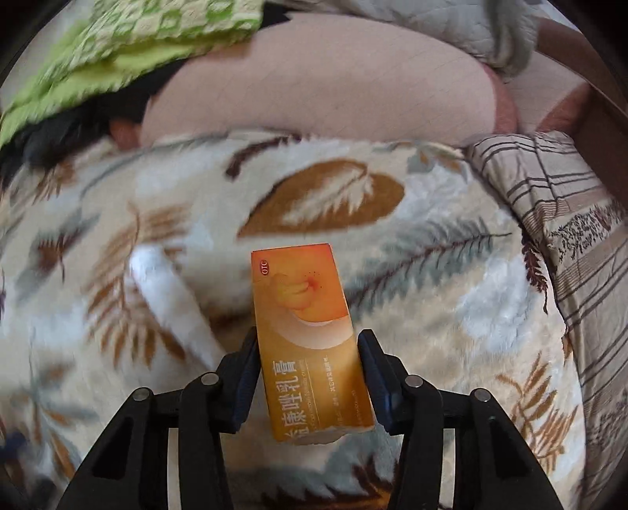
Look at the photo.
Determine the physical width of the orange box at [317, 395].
approx. 4.3 centimetres
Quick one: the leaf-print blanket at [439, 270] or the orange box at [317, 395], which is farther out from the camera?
the leaf-print blanket
